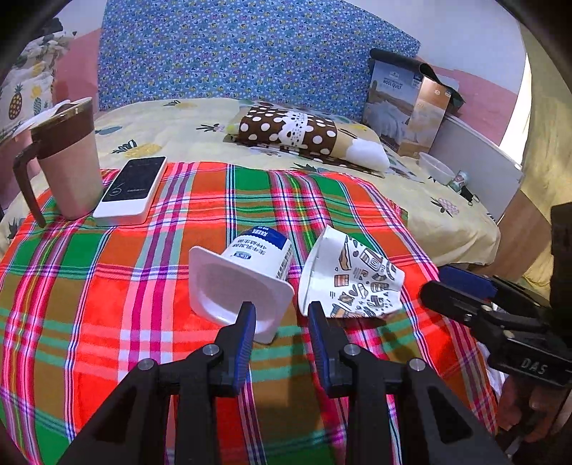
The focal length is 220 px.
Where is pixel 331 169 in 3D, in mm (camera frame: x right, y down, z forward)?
(133, -227, 576)

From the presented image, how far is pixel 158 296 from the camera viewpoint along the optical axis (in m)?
0.14

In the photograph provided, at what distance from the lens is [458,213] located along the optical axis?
2.094ft

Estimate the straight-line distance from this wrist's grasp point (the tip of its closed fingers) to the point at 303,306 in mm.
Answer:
38

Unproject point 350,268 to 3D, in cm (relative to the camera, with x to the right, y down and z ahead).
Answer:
(5.4, 1.4, 17.3)

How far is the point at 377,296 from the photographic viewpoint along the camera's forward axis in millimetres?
170

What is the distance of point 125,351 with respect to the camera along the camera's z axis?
0.363ft

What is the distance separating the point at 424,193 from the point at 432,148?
2.342ft

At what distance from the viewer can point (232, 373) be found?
69 millimetres

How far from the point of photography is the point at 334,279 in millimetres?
181

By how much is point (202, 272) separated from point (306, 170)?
0.48 meters

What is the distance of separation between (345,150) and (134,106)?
3.447 feet

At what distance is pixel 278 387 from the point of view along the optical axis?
4.91 inches

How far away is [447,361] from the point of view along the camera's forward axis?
151mm

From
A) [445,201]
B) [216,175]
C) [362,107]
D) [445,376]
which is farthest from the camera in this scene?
[362,107]

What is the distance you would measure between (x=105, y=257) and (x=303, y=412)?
8.02 inches

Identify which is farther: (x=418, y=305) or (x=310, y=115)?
(x=310, y=115)

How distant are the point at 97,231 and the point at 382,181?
69.3 cm

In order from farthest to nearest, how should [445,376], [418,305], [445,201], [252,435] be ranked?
[445,201]
[418,305]
[445,376]
[252,435]

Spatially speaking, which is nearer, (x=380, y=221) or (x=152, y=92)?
(x=380, y=221)

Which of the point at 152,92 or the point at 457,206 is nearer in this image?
the point at 457,206

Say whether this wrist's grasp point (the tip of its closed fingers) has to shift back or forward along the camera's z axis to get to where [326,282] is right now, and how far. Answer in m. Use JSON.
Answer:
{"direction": "forward", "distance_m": 0.050}

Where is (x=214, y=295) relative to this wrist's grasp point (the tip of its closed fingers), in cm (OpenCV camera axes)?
(-4.4, -0.6, 0.4)

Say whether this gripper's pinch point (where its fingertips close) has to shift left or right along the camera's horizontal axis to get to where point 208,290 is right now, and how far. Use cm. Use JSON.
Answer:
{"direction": "left", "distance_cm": 4.7}

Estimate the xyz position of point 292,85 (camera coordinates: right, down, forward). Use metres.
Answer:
(0.047, -0.924, 0.979)

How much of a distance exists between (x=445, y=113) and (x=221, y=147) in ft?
4.29

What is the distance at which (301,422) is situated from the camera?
0.11 m
